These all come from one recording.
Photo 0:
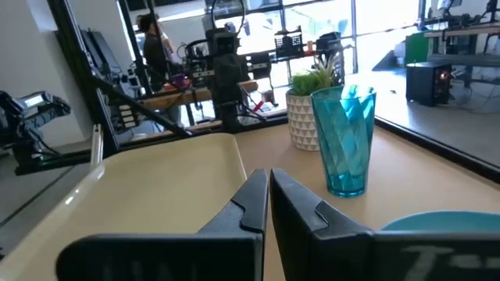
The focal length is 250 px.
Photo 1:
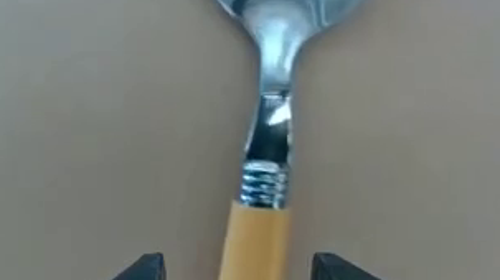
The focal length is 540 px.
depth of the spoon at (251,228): 0.12 m.
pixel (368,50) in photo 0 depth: 4.45 m.
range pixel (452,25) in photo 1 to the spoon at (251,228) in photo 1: 0.07 m.
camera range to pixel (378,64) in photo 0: 4.54 m.
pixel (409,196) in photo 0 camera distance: 0.38 m.
